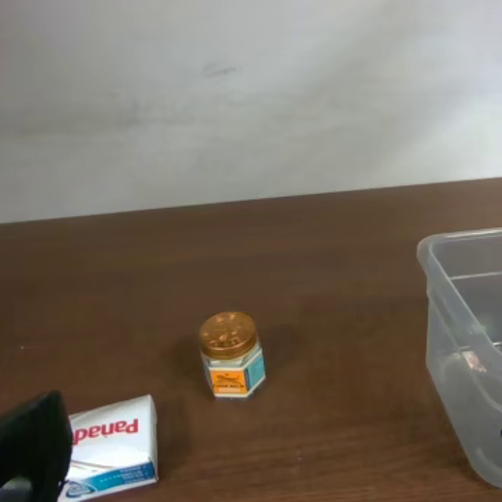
From the wrist camera's view, which side of the jar faces toward the gripper: right or left? Answer: Right
Is the jar inside a full-height crop that spans from the image's right edge to the gripper? Answer: No
